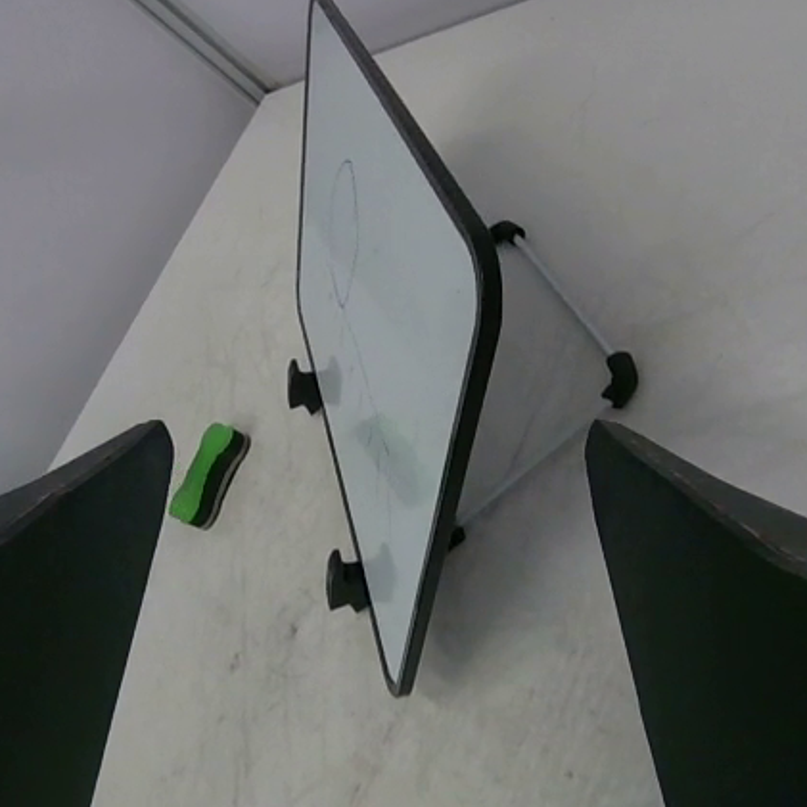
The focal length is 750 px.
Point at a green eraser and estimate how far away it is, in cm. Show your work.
Pixel: (223, 447)
Edge pixels: (186, 523), (233, 430)
Apparent span = √((233 − 186)² + (523 − 430)²) = 104 px
Real span ≈ 6.9 cm
Depth = focal length × real span / apparent span = 750 × 6.9 / 104 = 49.8 cm
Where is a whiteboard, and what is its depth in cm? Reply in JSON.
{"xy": [399, 261], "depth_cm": 25.5}
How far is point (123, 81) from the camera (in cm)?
83.6
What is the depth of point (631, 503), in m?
0.126
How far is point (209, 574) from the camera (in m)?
0.482
